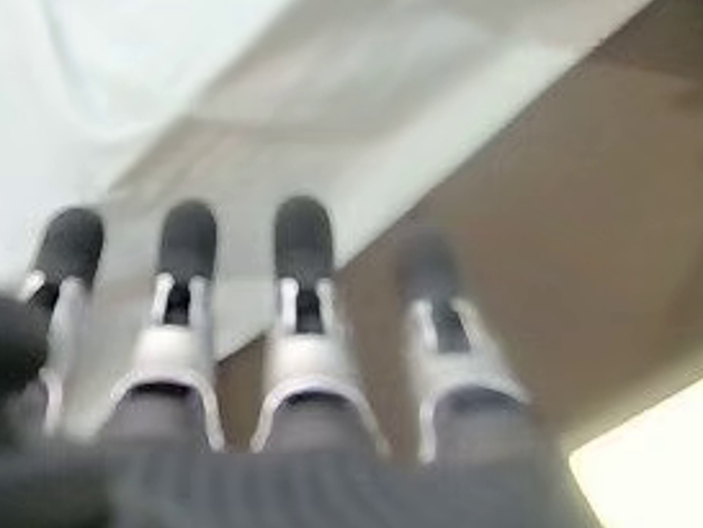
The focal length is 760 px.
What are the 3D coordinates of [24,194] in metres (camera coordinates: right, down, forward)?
(-0.228, -0.046, 0.507)

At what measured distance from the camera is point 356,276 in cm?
53.2

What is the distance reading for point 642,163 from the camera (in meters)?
0.474

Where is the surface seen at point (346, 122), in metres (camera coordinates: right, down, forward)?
(-0.004, -0.090, 0.493)

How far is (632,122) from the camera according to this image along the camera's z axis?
47.9 cm

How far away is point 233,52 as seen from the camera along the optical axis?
44.9 centimetres

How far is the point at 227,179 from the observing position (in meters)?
0.507

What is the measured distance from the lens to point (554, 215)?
19.32 inches

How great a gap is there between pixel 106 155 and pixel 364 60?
177 mm

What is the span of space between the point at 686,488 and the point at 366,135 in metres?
0.301

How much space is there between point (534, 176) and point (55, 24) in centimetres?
36.5

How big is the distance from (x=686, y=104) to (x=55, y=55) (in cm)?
41.5

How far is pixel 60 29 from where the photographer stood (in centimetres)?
54.7

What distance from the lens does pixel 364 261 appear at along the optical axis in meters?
0.539

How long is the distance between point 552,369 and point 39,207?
1.122ft

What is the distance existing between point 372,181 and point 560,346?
150 millimetres

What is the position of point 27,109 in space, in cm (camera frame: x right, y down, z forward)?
(-24.3, -11.4, 54.0)

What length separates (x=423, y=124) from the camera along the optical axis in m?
0.501
